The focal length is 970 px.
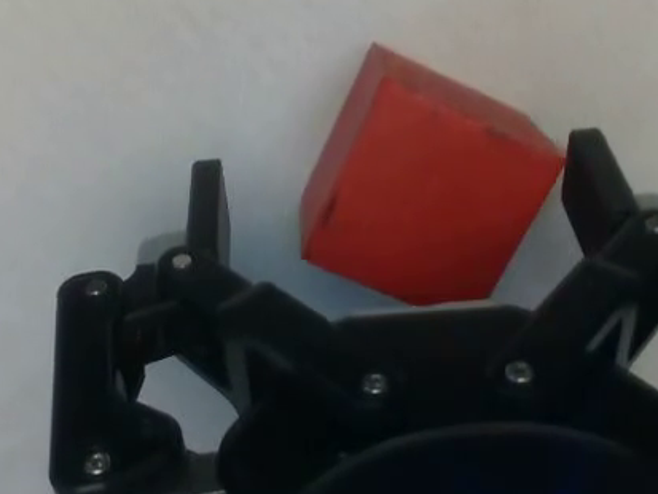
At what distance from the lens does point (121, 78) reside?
27.6 cm

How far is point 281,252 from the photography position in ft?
0.970

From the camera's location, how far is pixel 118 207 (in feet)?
0.948

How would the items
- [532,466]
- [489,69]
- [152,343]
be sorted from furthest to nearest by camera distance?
1. [489,69]
2. [152,343]
3. [532,466]

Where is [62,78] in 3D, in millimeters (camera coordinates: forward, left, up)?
(275, 76, 48)

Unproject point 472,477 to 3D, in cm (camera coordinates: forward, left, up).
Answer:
(11.8, -1.7, -2.8)

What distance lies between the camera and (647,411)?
5.41 inches

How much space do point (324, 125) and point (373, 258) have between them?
0.198 feet

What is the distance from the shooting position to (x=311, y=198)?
0.262m

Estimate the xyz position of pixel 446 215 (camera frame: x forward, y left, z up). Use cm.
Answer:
(23.3, -2.8, 0.7)

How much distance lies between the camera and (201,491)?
0.149 m

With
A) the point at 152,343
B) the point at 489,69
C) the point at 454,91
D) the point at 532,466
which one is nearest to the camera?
the point at 532,466

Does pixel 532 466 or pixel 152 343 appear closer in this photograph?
pixel 532 466

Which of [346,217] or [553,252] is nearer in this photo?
[346,217]

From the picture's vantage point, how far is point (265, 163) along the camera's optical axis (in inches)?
11.27

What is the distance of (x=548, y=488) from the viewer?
0.116 metres

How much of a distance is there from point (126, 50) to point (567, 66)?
0.406ft

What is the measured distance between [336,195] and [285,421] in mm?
95

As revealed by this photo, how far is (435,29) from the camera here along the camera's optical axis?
0.275 meters

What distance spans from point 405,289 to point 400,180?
0.096 ft

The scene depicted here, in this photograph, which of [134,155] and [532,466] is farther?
[134,155]

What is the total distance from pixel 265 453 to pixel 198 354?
1.69 inches
